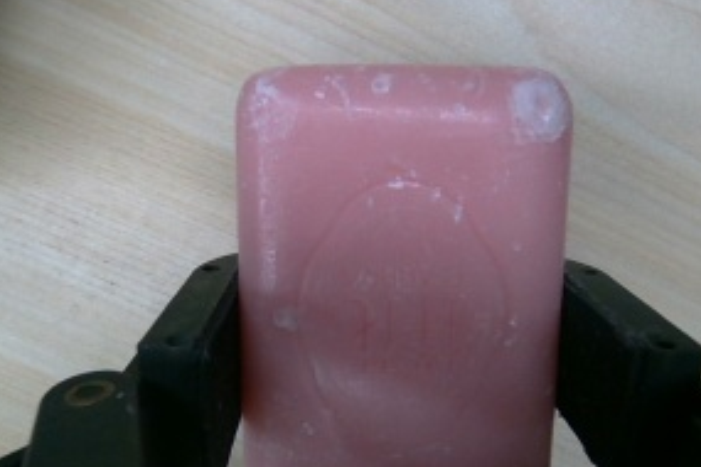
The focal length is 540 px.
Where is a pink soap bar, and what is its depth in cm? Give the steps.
Position in the image: (402, 158)
Edge pixels: (242, 297), (559, 297)
Size in pixels = 559 - 242 = 317 px
Real size ≈ 4.8 cm
Distance from the camera = focal length · real size / size in pixels = 540 · 4.8 / 317 = 8.2 cm
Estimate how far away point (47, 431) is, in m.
0.060
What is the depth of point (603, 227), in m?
0.142
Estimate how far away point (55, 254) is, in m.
0.153
